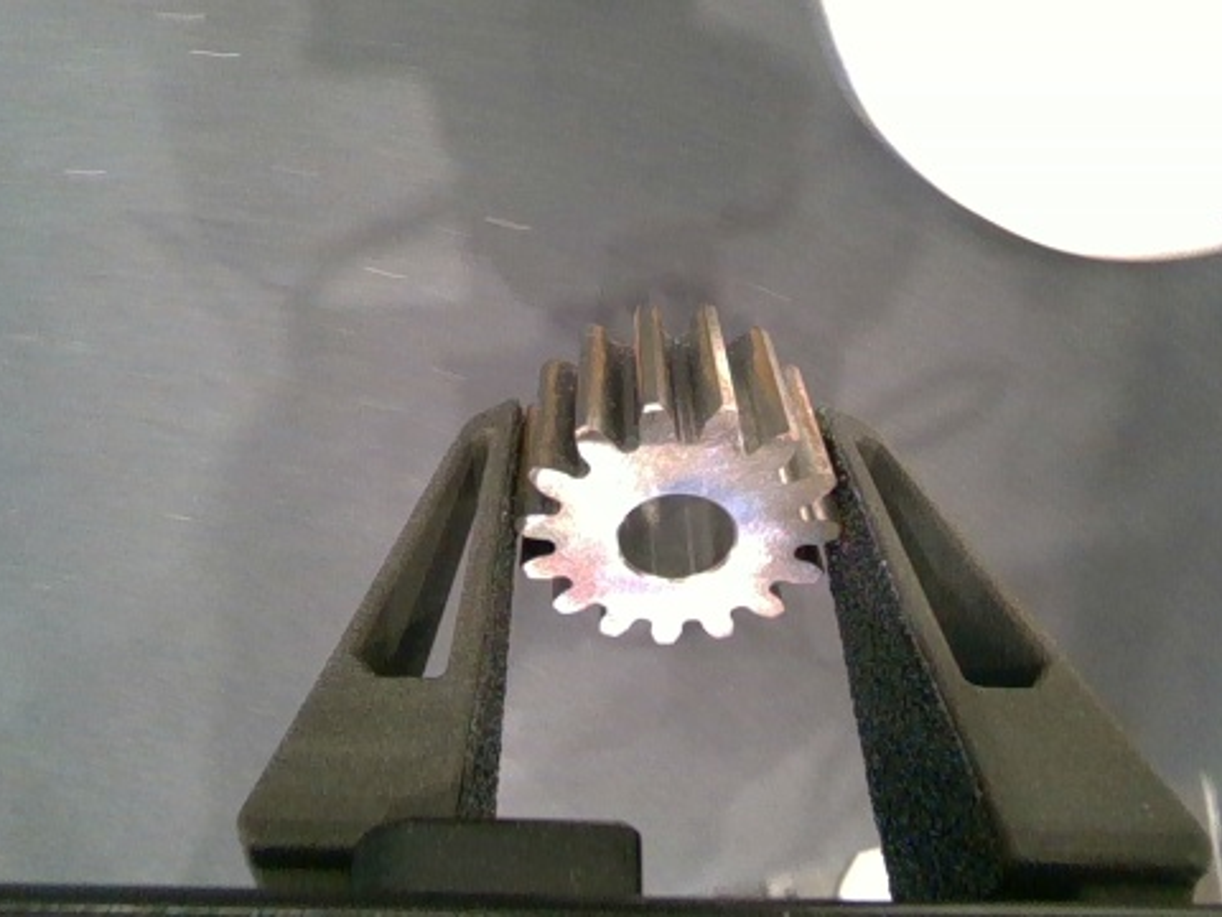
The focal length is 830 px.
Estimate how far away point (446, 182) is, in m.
0.14
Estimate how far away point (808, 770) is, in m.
0.24
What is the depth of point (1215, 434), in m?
0.19
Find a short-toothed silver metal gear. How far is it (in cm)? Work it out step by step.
Location: (678, 467)
Opposite edges: (528, 481), (831, 469)
Span in the image = sqrt((831 - 528)^2 + (481 - 469)^2) = 303 px
Physical span: about 3.7 cm
Distance = focal length * physical span / span in the image = 830 * 3.7 / 303 = 10.1 cm
